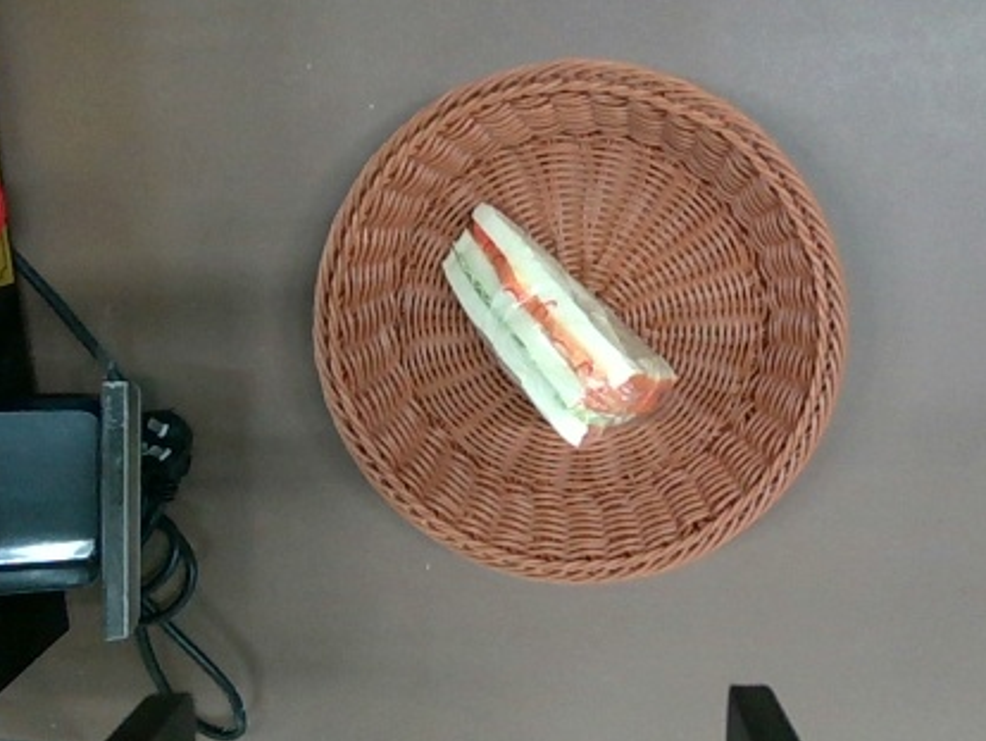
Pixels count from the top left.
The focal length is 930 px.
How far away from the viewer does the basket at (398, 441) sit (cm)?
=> 54.5 cm
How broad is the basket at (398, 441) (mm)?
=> 295 mm
